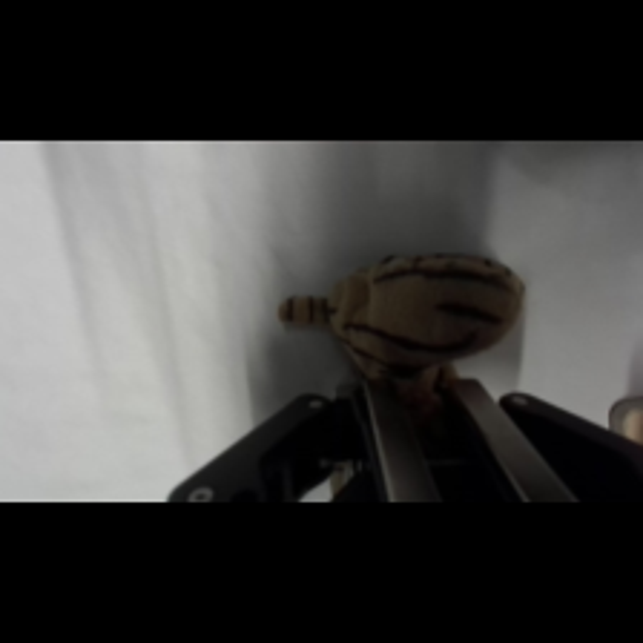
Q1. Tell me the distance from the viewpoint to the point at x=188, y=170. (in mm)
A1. Looks like 157 millimeters.

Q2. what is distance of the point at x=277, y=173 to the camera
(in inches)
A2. The camera is 6.1 inches from the point at x=277, y=173.

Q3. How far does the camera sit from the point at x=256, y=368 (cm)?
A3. Around 18.1 centimeters.

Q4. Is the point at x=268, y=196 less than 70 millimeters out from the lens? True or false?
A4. false

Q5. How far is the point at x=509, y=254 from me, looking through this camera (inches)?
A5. I'd estimate 6.4 inches.

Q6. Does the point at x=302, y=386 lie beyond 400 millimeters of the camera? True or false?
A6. false

